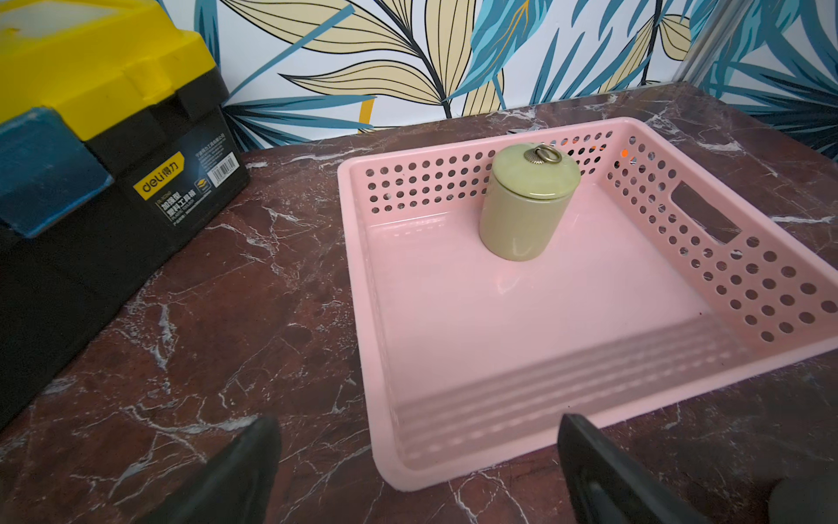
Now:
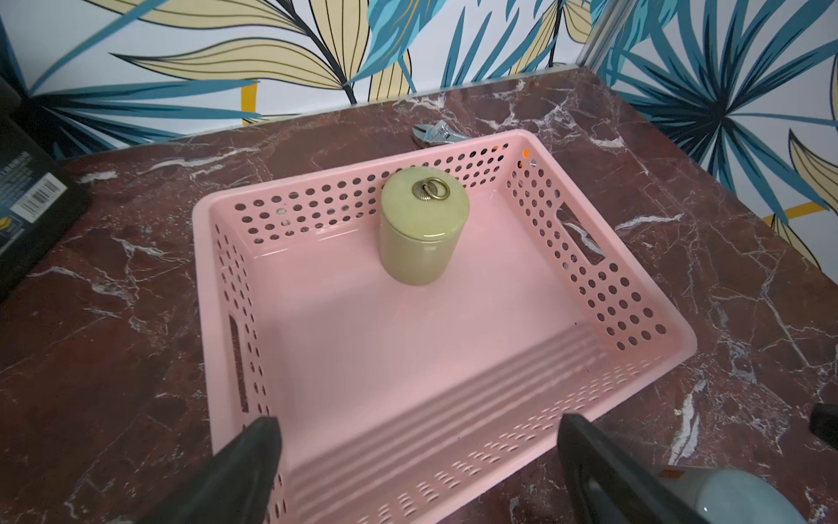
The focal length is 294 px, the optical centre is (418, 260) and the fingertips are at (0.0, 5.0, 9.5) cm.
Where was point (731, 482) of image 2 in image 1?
out of view
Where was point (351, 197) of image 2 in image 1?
[458, 174]
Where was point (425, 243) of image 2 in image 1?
[536, 203]
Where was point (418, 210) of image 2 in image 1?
[530, 171]
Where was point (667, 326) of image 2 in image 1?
[836, 304]
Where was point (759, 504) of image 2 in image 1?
out of view
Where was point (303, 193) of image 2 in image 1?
[420, 165]
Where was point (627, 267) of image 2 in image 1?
[774, 239]
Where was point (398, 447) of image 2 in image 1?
[495, 405]
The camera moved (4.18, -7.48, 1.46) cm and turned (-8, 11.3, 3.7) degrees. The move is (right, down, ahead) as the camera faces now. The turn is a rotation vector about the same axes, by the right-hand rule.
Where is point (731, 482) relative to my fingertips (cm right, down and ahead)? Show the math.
Same point in image 1: out of view, so can't triangulate
Estimated depth ≈ 18.4 cm
Right of the camera ≈ 19.7 cm
Down from the camera ≈ 13.1 cm
From the fingertips = (right, down, depth) - fingertips = (19.7, 13.1, 18.4) - (0.0, 5.0, 9.5) = (19.7, 8.1, 8.9) cm
Between the fingers? no
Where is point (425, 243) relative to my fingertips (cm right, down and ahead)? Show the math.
Same point in image 1: (536, 203)
Lens distortion: small
Without the rotation = (536, 203) rotated by (8, -11.3, -3.7) degrees = (471, 158)
Shift in y = 158 - 243 = -85 px
Pixels from centre = 158 - 260 = -102 px
Depth = (focal length · move down - pixels from centre · move ahead) / shift = (294 · (-7.48) - (-102) · 1.46) / (-85) = (-2199.12 - (-148.92)) / (-85) = -2050.2 / (-85) = 24.1 cm
Right of the camera = (x - centre x) · depth / focal length = (425 - 418) · 24.1 / 294 = 0.6 cm
Down from the camera = (y - centre y) · depth / focal length = (243 - 260) · 24.1 / 294 = -1.4 cm
From the fingertips = (right, down, depth) - fingertips = (0.6, -1.4, 24.1) - (0.0, 5.0, 9.5) = (0.6, -6.4, 14.6) cm
Between the fingers? no
